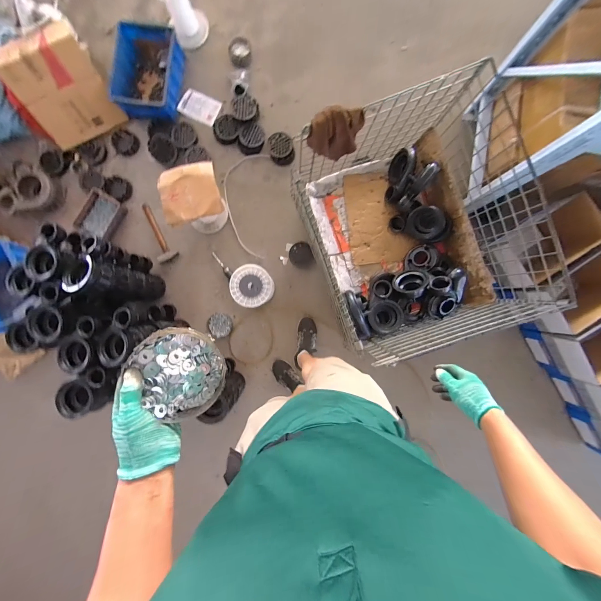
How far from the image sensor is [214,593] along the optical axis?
0.18 m

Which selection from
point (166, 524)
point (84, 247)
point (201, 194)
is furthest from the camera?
point (201, 194)

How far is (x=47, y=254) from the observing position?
971 millimetres

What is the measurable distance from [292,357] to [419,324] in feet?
2.10

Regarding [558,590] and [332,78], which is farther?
[332,78]

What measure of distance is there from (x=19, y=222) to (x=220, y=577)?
1.81 metres

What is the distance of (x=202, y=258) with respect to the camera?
1365 mm

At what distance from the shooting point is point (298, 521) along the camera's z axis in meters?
0.22

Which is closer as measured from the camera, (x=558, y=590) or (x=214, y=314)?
(x=558, y=590)

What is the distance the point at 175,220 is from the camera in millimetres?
1154

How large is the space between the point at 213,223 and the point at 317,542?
1.37 meters

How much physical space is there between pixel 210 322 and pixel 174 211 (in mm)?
558

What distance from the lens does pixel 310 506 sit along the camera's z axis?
0.774 feet

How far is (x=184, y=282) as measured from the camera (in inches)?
54.39

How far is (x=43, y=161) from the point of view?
4.159 feet

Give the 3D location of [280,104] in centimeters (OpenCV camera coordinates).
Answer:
(-10.6, -102.9, 134.5)

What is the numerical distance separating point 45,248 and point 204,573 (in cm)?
123.1

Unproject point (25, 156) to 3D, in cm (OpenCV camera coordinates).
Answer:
(-141.4, -74.1, 131.8)

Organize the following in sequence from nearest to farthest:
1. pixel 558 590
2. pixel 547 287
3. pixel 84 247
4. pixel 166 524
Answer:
pixel 558 590 → pixel 166 524 → pixel 547 287 → pixel 84 247

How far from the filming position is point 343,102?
1.33m

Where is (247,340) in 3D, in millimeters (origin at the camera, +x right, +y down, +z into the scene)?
(-287, 216, 1377)

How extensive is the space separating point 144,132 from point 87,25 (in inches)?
24.39

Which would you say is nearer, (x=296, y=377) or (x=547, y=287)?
(x=547, y=287)
